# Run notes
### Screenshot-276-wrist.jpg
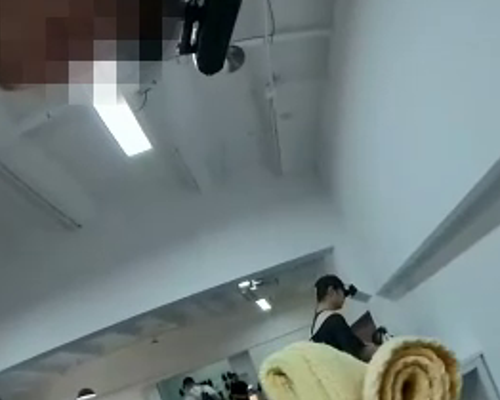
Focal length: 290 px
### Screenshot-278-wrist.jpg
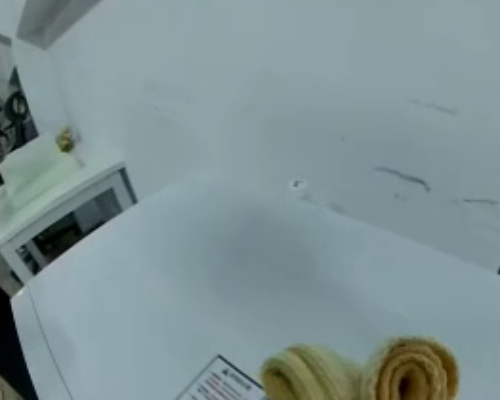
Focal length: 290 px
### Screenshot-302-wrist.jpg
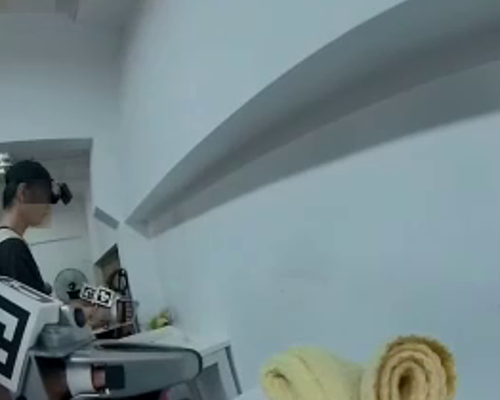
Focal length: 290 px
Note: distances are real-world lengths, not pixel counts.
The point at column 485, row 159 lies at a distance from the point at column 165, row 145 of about 1.17 m.
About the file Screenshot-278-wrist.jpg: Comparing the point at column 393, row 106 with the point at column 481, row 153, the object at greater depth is the point at column 393, row 106.
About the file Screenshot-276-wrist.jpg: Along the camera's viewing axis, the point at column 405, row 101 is 1.31 m out.
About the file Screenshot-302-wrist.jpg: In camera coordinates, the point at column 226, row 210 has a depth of 1.19 m.
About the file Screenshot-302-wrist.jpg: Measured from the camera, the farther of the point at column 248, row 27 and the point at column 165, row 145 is the point at column 165, row 145.
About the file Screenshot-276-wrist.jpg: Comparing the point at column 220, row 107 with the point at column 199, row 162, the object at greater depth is the point at column 199, row 162.
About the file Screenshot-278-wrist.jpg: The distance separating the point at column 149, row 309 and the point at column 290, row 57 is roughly 0.36 m.
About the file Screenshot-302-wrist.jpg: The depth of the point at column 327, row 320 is 0.71 m.
